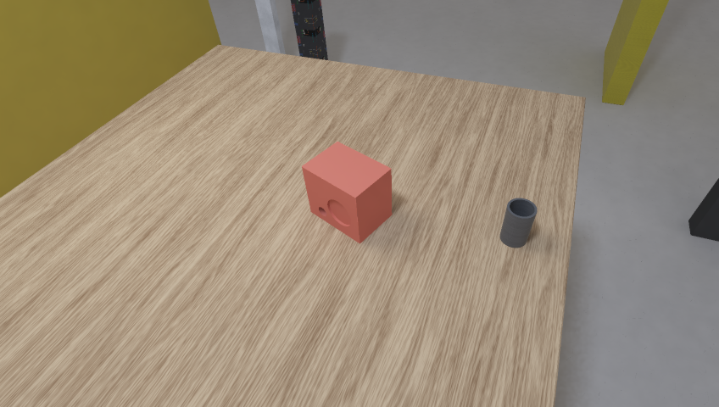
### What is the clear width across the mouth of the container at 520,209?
around 3.1cm

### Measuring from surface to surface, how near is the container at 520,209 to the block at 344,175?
around 15.8cm

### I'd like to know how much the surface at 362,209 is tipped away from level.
around 90°

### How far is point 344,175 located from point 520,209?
around 24.5cm

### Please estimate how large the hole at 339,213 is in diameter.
around 4.6cm

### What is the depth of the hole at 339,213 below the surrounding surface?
around 0.4cm

